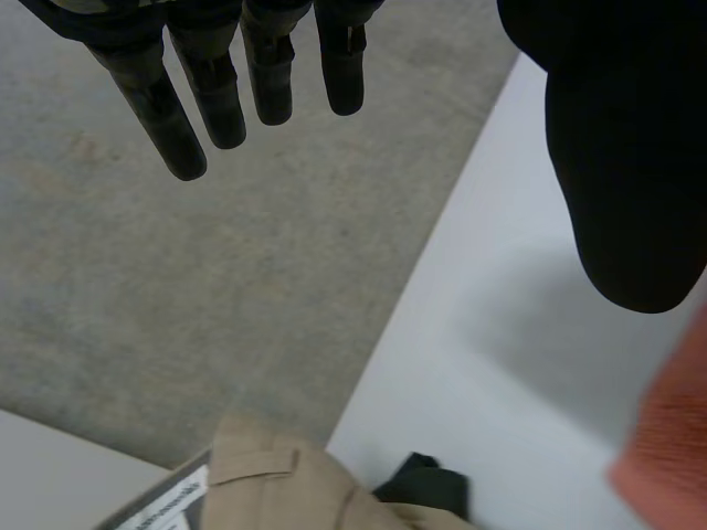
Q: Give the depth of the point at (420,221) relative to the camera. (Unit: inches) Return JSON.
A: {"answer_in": 21.6}
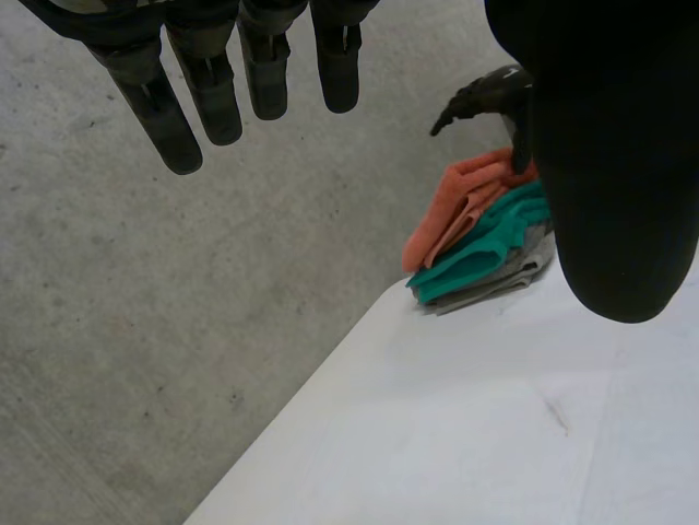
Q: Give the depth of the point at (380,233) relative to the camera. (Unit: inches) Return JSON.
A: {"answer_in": 40.4}
